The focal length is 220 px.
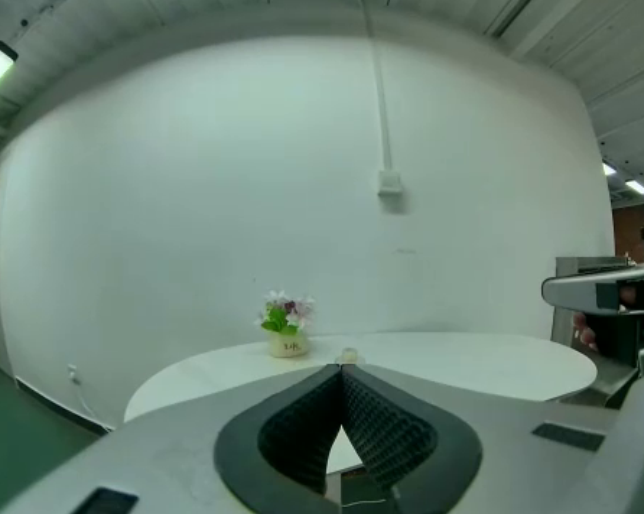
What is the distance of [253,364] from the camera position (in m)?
0.542

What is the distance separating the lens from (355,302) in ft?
2.546

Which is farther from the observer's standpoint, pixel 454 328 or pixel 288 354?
pixel 454 328

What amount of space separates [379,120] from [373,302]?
2.397 feet

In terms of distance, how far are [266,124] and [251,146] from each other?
0.358 ft

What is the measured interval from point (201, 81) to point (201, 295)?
3.162 ft

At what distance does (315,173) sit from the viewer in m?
0.784

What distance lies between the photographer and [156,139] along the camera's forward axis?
0.778 metres

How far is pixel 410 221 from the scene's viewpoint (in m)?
0.786

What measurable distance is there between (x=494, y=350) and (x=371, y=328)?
1.378ft

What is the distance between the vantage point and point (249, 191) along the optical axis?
77.9cm

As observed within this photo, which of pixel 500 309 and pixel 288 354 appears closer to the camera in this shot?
pixel 288 354

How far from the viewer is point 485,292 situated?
782 mm

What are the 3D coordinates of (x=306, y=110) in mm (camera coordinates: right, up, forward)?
(-67, 595, 789)

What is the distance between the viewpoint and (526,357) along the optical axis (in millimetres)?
420

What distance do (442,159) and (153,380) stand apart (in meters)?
1.212

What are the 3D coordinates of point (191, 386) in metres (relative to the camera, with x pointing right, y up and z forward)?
(-0.299, -0.291, 0.413)

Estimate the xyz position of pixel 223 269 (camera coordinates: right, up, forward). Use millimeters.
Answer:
(-366, -45, 772)

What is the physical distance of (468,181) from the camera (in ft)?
2.595

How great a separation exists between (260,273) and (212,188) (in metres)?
0.380

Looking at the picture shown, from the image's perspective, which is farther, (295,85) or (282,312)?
(295,85)
